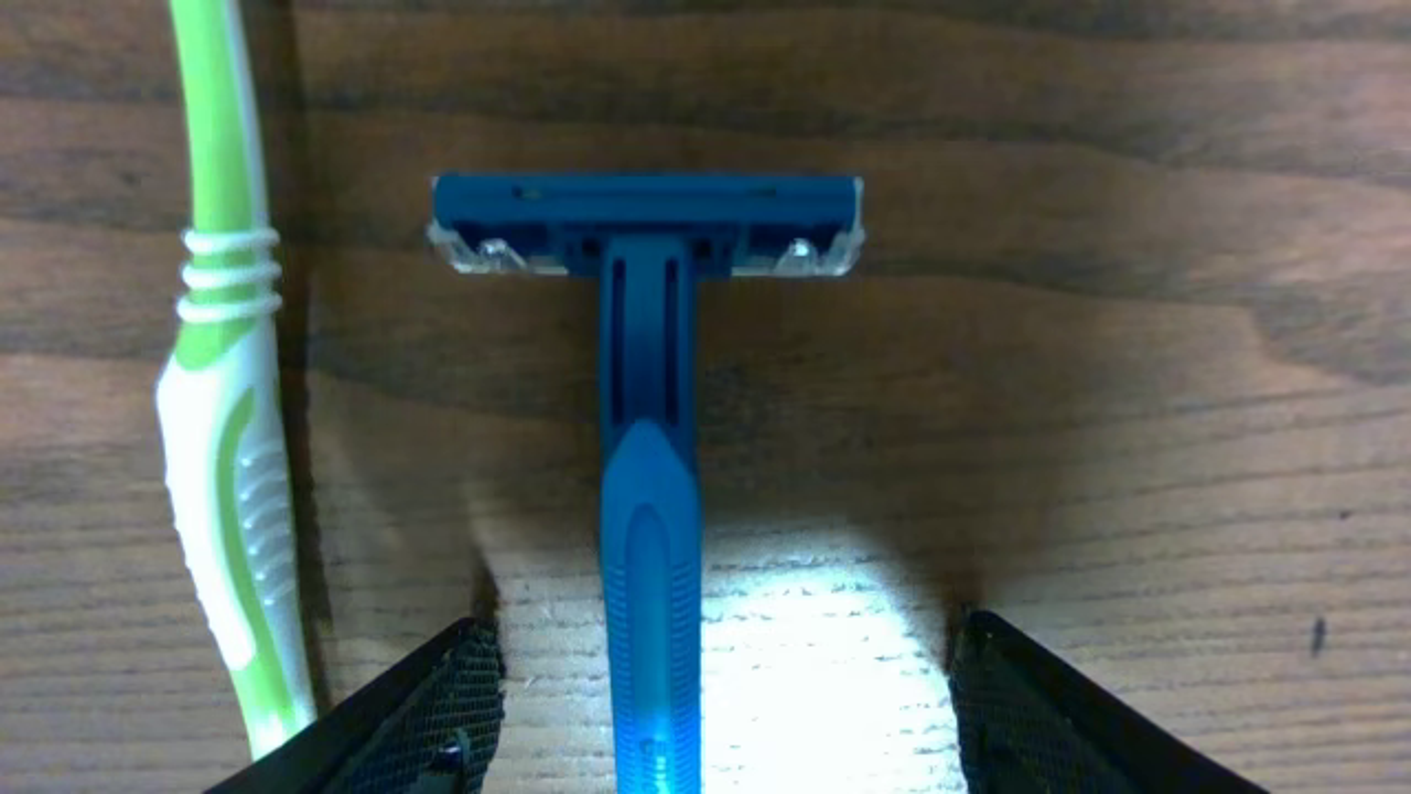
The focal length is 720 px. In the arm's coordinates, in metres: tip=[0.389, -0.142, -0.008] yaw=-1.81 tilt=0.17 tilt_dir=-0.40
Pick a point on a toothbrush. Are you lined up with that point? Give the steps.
Toothbrush: pixel (217, 387)
Where the gripper would land: (704, 652)
Error right in the image ≈ -0.050 m
Error up in the image ≈ 0.040 m
Image right, in the arm's axes = (cos(yaw), sin(yaw)) = (cos(-1.81), sin(-1.81)) = (-0.237, -0.972)
Image up, in the arm's axes = (-sin(yaw), cos(yaw)) = (0.972, -0.237)
Move = error right × image right + error up × image up = -0.050 × (-0.237, -0.972) + 0.040 × (0.972, -0.237) = (0.051, 0.039) m
Goal = tip + move = (0.389, -0.142) + (0.051, 0.039) = (0.440, -0.103) m
Distance to move = √(0.051² + 0.039²) = 0.064 m
Lined up (within 0.02 m)? 0.064 ≥ 0.02, so no
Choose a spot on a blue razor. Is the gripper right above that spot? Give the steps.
Blue razor: pixel (644, 232)
Where the gripper would land: (704, 652)
Error right in the image ≈ -0.006 m
Error up in the image ≈ 0.055 m
Image right, in the arm's axes = (cos(yaw), sin(yaw)) = (cos(-1.81), sin(-1.81)) = (-0.237, -0.972)
Image up, in the arm's axes = (-sin(yaw), cos(yaw)) = (0.972, -0.237)
Move = error right × image right + error up × image up = -0.006 × (-0.237, -0.972) + 0.055 × (0.972, -0.237) = (0.055, -0.007) m
Goal = tip + move = (0.389, -0.142) + (0.055, -0.007) = (0.444, -0.149) m
Distance to move = √(0.055² + (-0.007)²) = 0.055 m
Lined up (within 0.02 m)? 0.055 ≥ 0.02, so no
